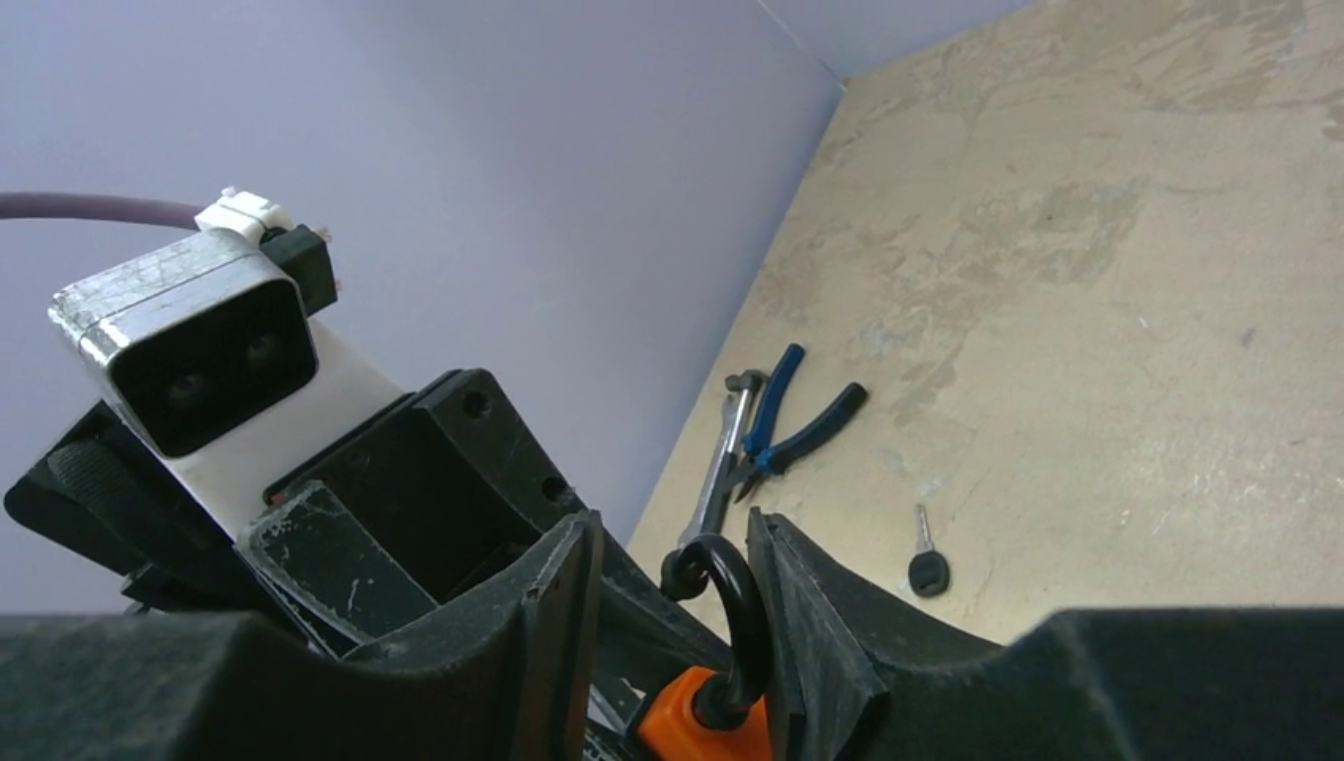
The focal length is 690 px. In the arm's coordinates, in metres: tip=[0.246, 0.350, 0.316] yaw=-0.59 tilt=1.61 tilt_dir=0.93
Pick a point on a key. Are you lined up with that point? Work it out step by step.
Key: at (931, 574)
Where the gripper would land, going straight down: below the image
Error right in the image ≈ -0.078 m
Error up in the image ≈ 0.167 m
Image right, in the arm's axes = (cos(yaw), sin(yaw)) = (cos(-0.59), sin(-0.59)) = (0.831, -0.556)
Image up, in the arm's axes = (-sin(yaw), cos(yaw)) = (0.556, 0.831)
Move = error right · image right + error up · image up = -0.078 · (0.831, -0.556) + 0.167 · (0.556, 0.831) = (0.028, 0.182) m
Target = tip + move = (0.246, 0.350) + (0.028, 0.182) = (0.274, 0.532) m
Distance to move = √(0.028² + 0.182²) = 0.184 m
Lined up (within 0.02 m)? 0.184 ≥ 0.02, so no
